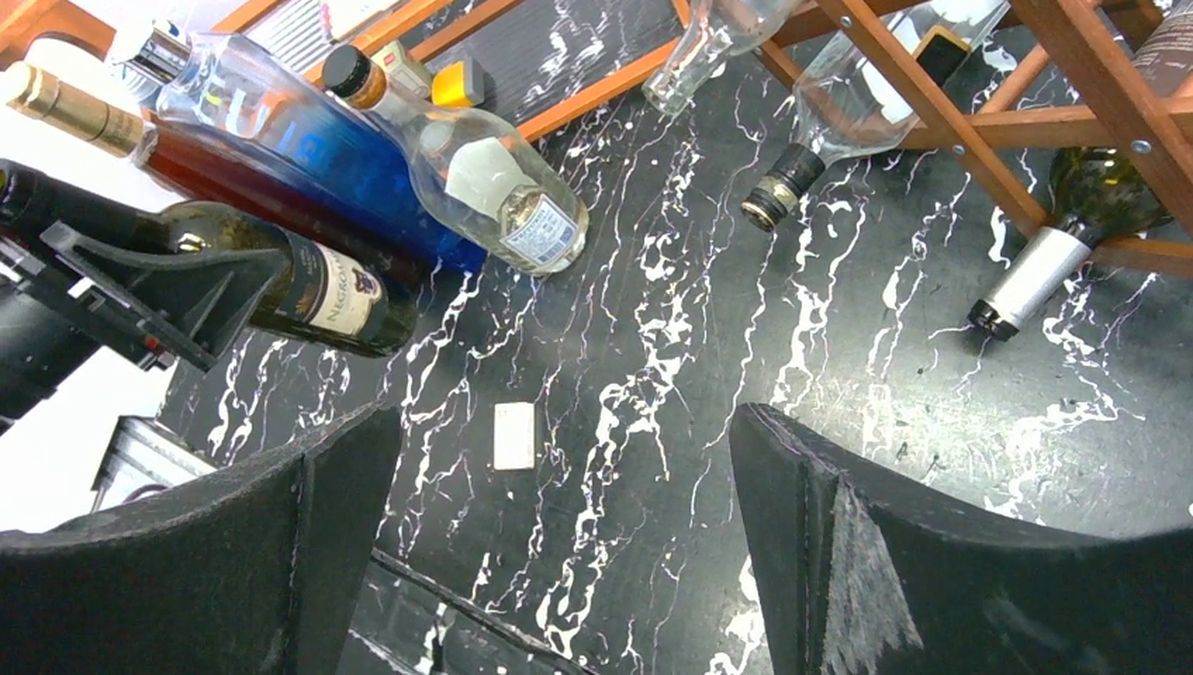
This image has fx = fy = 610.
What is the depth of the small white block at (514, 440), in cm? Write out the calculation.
Physical span: about 5.7 cm
Edge pixels: (514, 402), (514, 470)
Span in the image = 470 - 402 = 68 px
Distance from the camera = focal length * physical span / span in the image = 610 * 5.7 / 68 = 51.1 cm
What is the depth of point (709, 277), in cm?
49.5
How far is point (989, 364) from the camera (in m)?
0.40
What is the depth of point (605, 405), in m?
0.51
